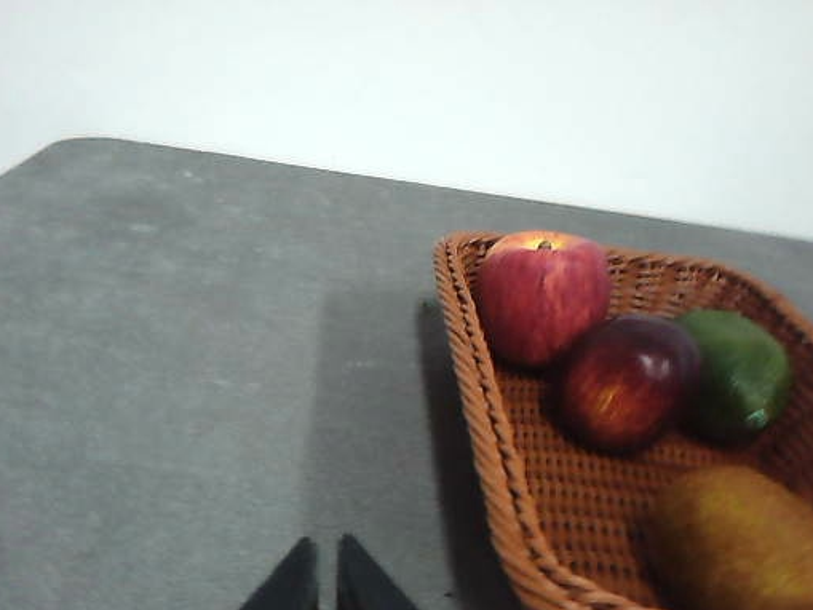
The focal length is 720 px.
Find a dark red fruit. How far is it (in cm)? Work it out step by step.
Pixel: (625, 380)
Edge pixels: (573, 435), (680, 327)
Span in the image = √((680 − 573)² + (435 − 327)²) = 152 px
Real span ≈ 6.8 cm
Distance = focal length × real span ÷ span in the image = 720 × 6.8 ÷ 152 = 32.2 cm
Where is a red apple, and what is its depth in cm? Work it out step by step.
Pixel: (543, 296)
Edge pixels: (532, 233), (557, 356)
Span in the image = √((557 − 532)² + (356 − 233)²) = 126 px
Real span ≈ 6.8 cm
Distance = focal length × real span ÷ span in the image = 720 × 6.8 ÷ 126 = 38.9 cm
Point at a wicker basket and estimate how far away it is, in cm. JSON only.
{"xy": [510, 527], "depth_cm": 21.8}
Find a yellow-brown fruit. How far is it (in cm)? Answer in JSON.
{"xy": [740, 543], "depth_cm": 24.9}
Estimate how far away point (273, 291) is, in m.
0.465
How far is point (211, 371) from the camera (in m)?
0.377
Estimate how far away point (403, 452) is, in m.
0.340
